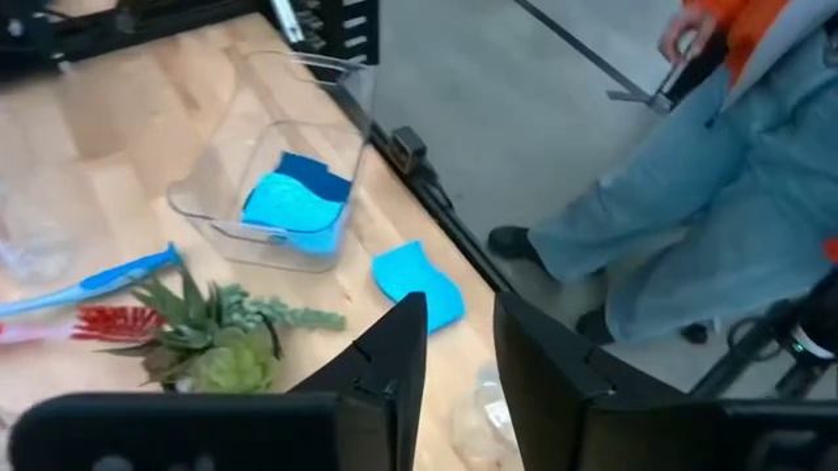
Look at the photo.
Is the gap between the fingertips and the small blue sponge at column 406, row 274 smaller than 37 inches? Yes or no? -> Yes
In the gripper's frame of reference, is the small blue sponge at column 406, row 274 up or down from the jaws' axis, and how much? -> 5.8 inches down
